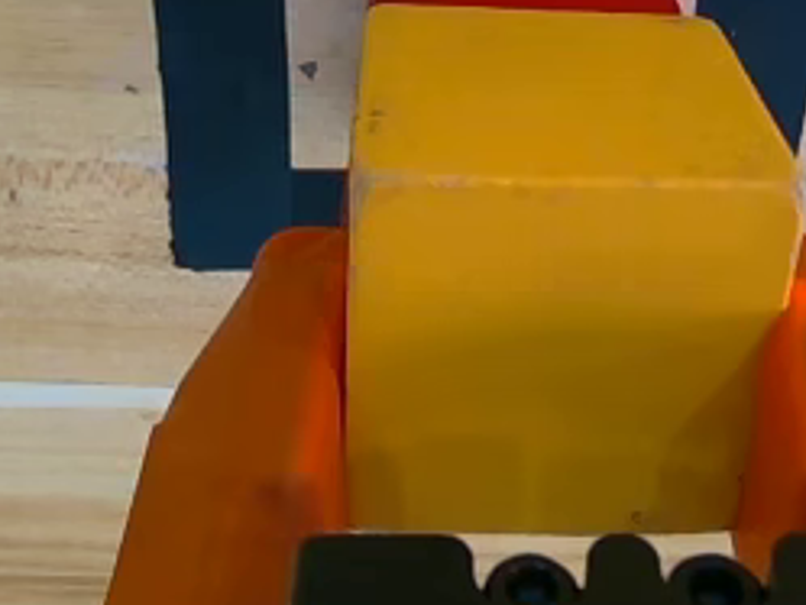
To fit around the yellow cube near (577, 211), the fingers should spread 4.0 cm.
